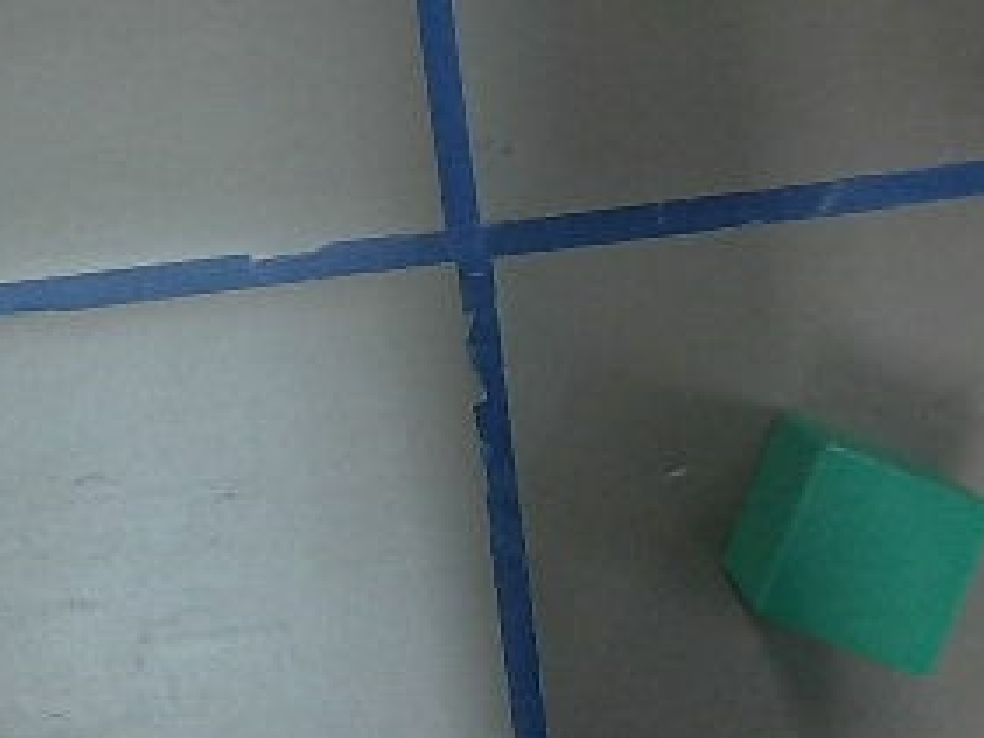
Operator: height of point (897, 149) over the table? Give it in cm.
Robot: 0.0 cm
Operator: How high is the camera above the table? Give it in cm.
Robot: 46.4 cm
